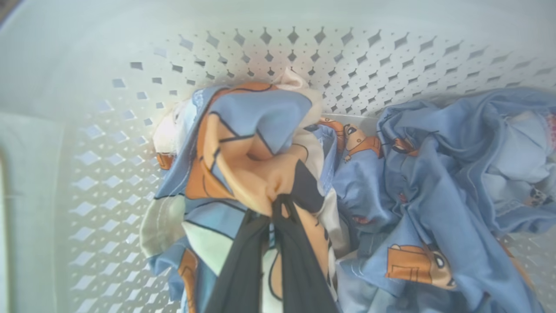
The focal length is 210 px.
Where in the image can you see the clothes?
(256, 148)

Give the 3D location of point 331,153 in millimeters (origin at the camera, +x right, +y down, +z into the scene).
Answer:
(35, 2, 138)

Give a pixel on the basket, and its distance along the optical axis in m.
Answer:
[304, 48], 0.100 m

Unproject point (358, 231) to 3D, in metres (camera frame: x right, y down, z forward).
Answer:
(0.052, 0.051, 0.134)

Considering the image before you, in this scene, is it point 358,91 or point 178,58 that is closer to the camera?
point 178,58

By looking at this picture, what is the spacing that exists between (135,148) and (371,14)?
0.151 metres

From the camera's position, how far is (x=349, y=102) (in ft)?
0.500

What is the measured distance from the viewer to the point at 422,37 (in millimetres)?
87

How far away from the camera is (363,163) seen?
0.132m

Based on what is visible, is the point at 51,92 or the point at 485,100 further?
the point at 485,100

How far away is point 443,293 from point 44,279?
0.201 m

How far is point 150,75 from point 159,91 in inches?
0.58

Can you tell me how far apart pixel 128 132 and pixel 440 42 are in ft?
0.560

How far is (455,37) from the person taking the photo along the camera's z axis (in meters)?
0.084

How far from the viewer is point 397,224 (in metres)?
0.119

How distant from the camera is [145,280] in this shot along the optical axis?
6.01 inches

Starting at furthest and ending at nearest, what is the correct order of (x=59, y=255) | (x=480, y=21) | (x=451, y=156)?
(x=451, y=156)
(x=59, y=255)
(x=480, y=21)

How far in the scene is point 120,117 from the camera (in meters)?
0.118

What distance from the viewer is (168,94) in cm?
12.6
